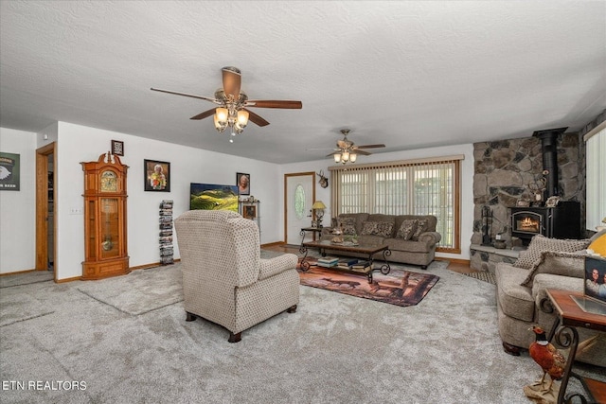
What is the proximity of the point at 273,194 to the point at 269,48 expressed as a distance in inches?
247

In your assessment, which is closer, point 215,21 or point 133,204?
point 215,21

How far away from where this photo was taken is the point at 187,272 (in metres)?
2.84

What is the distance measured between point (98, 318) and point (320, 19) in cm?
346

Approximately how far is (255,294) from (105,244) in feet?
11.4

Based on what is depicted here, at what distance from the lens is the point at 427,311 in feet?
10.1

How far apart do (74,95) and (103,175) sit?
5.75 ft

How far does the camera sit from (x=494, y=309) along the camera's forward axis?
10.2 ft

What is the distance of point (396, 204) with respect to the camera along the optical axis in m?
6.55

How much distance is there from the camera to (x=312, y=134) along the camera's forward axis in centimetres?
494

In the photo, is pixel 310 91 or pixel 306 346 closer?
pixel 306 346

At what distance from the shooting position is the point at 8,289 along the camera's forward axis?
3.87m

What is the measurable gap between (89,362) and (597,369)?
3747 millimetres

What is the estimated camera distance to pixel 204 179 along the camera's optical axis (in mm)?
6383

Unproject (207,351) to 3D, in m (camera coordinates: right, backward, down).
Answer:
(-0.78, -2.29, 1.22)

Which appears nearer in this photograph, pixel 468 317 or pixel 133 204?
pixel 468 317

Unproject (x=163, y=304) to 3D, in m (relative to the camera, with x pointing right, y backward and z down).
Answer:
(-1.66, -3.32, 1.21)

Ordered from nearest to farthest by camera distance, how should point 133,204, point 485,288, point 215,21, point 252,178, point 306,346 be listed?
point 215,21, point 306,346, point 485,288, point 133,204, point 252,178

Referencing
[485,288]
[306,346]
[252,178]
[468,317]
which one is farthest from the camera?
[252,178]

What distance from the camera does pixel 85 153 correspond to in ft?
15.0

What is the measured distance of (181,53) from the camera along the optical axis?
224 centimetres

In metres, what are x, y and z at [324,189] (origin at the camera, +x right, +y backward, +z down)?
(0.59, -7.68, -0.34)

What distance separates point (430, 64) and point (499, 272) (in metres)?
2.35
